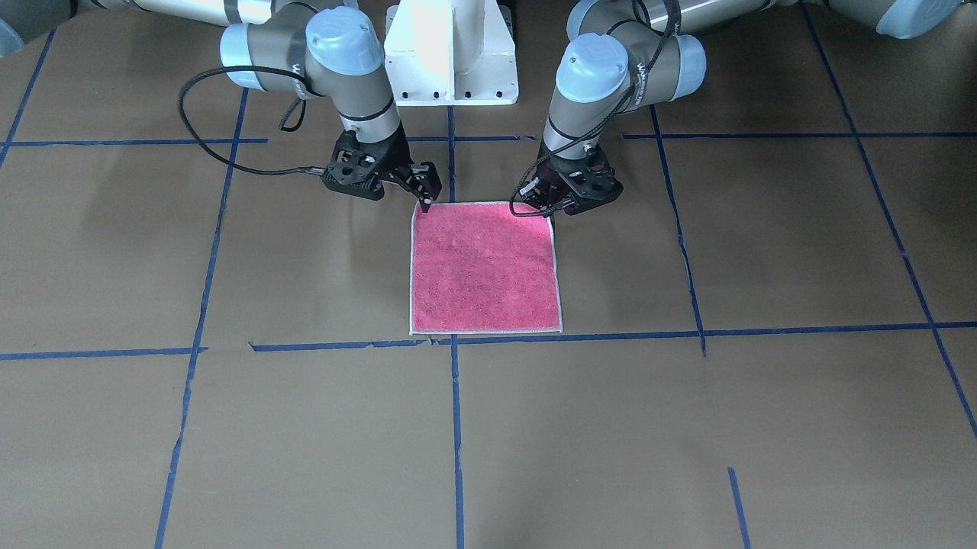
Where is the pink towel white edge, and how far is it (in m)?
(478, 268), 0.893 m
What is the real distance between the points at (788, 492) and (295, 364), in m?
0.75
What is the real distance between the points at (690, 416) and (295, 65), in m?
0.73
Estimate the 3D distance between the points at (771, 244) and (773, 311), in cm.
12.8
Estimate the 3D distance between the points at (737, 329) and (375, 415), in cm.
59.6
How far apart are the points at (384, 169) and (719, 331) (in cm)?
58.6
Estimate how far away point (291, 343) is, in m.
0.82
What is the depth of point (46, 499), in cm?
72.2
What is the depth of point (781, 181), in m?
0.99
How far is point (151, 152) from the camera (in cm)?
96.0
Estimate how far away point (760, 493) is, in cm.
75.6
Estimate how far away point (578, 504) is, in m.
0.75
